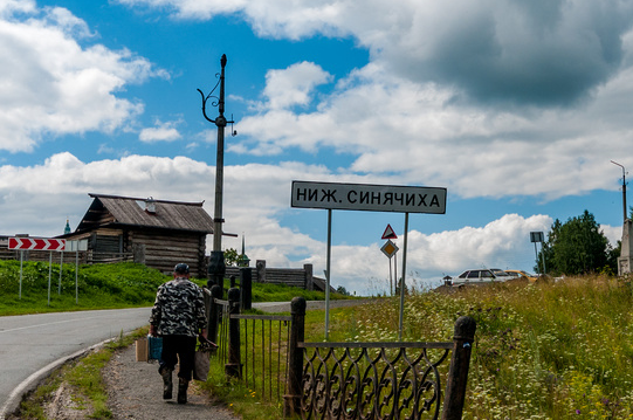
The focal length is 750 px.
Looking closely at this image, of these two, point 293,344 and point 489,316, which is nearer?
point 293,344

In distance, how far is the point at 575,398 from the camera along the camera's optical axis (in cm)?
1010

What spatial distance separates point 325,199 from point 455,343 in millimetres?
4983

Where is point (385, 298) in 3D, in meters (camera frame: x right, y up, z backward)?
(1.88, -2.40, -20.21)

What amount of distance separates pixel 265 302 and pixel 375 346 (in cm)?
2747

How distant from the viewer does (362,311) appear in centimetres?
1878

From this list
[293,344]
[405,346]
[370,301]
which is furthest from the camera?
[370,301]

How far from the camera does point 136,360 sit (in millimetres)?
15079

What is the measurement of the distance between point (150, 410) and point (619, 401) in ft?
21.9

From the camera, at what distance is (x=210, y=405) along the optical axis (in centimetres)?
1131

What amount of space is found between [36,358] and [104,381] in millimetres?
3353

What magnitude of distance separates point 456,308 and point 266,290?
2647cm

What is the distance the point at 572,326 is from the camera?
1439 cm

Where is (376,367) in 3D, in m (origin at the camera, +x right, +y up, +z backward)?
(0.63, -1.65, -7.85)

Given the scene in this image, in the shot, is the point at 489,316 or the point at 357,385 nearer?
the point at 357,385

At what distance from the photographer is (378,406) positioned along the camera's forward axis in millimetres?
7745

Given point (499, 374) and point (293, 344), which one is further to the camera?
point (499, 374)

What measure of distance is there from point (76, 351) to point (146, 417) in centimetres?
647

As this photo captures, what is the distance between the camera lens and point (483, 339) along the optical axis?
13.4m

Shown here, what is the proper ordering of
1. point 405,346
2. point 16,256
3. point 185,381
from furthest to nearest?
point 16,256 > point 185,381 > point 405,346

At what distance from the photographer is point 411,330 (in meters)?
14.6

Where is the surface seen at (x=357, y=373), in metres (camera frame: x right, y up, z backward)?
(0.45, -1.76, -8.09)

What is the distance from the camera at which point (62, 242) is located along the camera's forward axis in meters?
31.4
